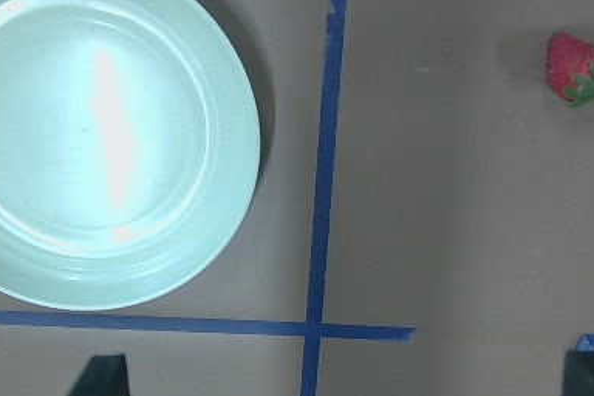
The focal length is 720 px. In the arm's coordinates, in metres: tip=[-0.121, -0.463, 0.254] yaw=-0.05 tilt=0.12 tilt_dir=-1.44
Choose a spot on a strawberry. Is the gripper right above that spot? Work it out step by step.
Strawberry: pixel (577, 71)
Going straight down, the gripper lands at: (312, 118)
Offset right in the picture: about 0.133 m
Offset up in the picture: about 0.028 m
Picture right, in the arm's axes = (cos(yaw), sin(yaw)) = (cos(-0.05), sin(-0.05)) = (0.999, -0.050)
Picture up, in the arm's axes = (-sin(yaw), cos(yaw)) = (0.050, 0.999)
Move = offset right * picture right + offset up * picture up = 0.133 * (0.999, -0.050) + 0.028 * (0.050, 0.999) = (0.134, 0.021) m
New position = tip + move = (-0.121, -0.463) + (0.134, 0.021) = (0.013, -0.442) m
Length of the move = sqrt(0.134^2 + 0.021^2) = 0.136 m
Lined up (within 0.02 m)? 0.136 >= 0.02, so no
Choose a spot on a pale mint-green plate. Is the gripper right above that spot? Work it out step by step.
Pale mint-green plate: pixel (71, 122)
Going straight down, the gripper lands at: (312, 118)
Offset right in the picture: about -0.132 m
Offset up in the picture: about 0.001 m
Picture right, in the arm's axes = (cos(yaw), sin(yaw)) = (cos(-0.05), sin(-0.05)) = (0.999, -0.050)
Picture up, in the arm's axes = (-sin(yaw), cos(yaw)) = (0.050, 0.999)
Move = offset right * picture right + offset up * picture up = -0.132 * (0.999, -0.050) + 0.001 * (0.050, 0.999) = (-0.132, 0.008) m
New position = tip + move = (-0.121, -0.463) + (-0.132, 0.008) = (-0.253, -0.455) m
Length of the move = sqrt((-0.132)^2 + 0.008^2) = 0.132 m
Lined up (within 0.02 m)? 0.132 >= 0.02, so no
